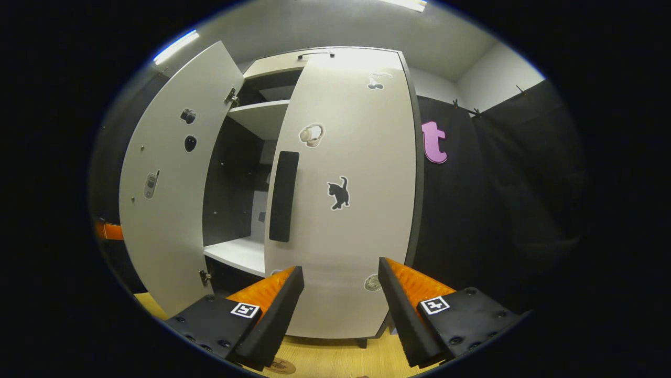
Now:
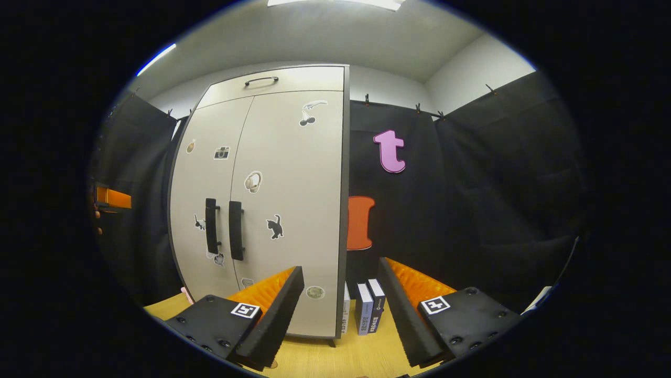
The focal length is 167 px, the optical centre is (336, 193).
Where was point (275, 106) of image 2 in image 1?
[337, 75]
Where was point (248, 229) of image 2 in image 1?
[303, 193]
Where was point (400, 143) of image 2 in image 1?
[442, 134]
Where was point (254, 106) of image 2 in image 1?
[313, 74]
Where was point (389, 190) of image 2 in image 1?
[432, 180]
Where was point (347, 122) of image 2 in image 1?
[415, 96]
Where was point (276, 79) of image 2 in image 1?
[332, 54]
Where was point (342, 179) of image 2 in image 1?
[417, 148]
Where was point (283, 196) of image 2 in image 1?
[353, 161]
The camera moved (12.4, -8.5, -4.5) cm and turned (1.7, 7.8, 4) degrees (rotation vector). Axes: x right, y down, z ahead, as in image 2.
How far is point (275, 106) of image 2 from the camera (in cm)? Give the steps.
Match in image 1: (337, 75)
Lens distortion: too large to triangulate
Depth by eye ≈ 47.5 cm
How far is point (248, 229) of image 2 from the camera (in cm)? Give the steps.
Match in image 1: (303, 193)
Lens distortion: too large to triangulate
Depth by eye ≈ 42.2 cm
